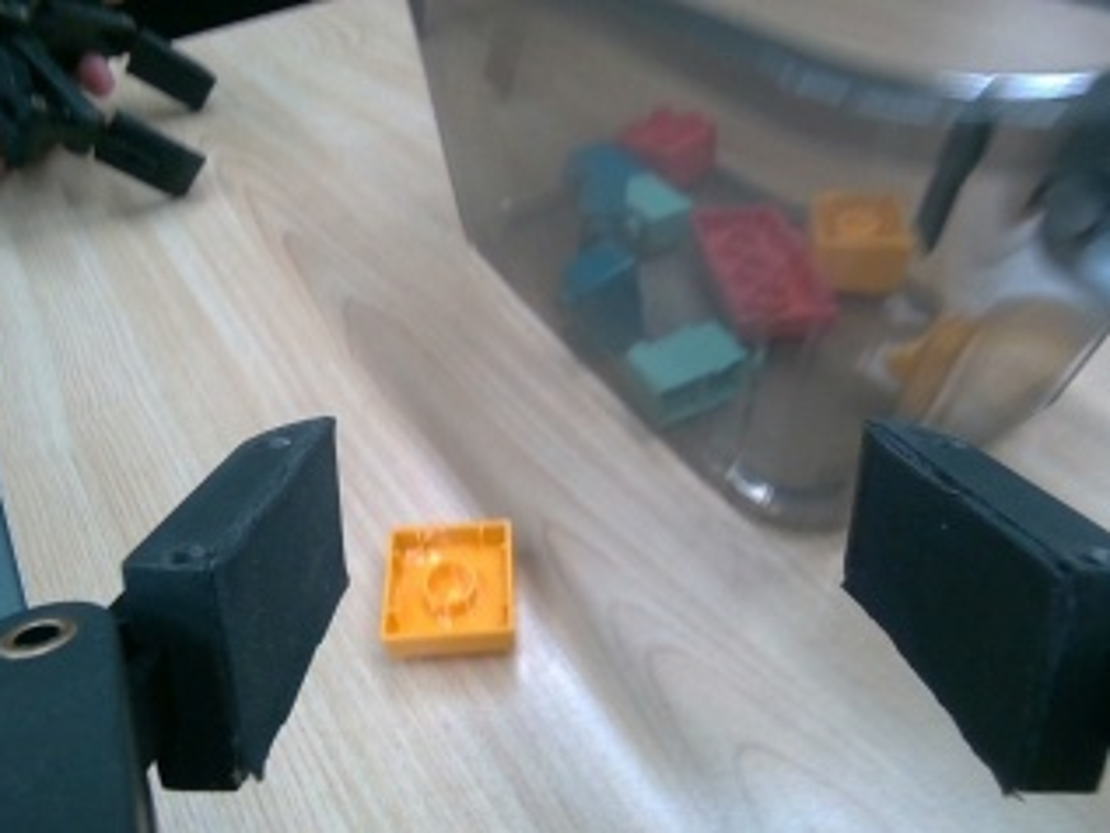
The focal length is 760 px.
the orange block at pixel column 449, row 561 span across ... 3 cm.
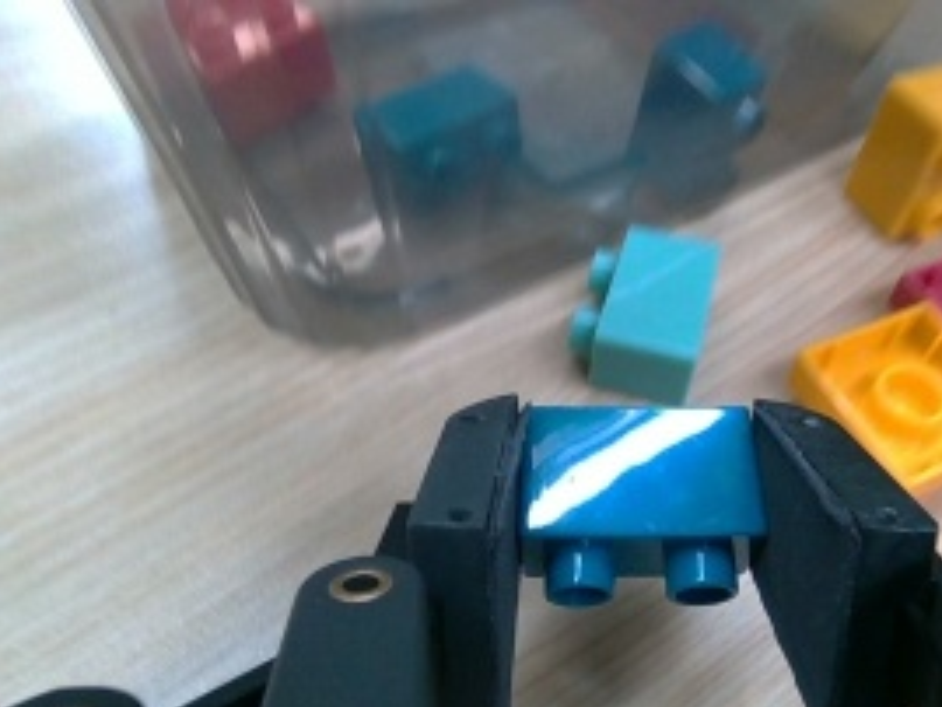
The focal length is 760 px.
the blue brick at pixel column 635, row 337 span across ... 2 cm.
